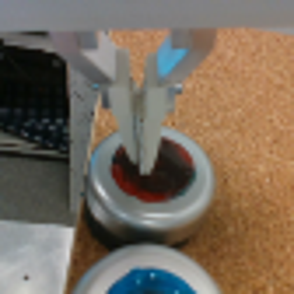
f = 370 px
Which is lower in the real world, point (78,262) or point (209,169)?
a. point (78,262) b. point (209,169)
a

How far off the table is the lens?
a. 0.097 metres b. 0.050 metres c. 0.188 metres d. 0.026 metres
c

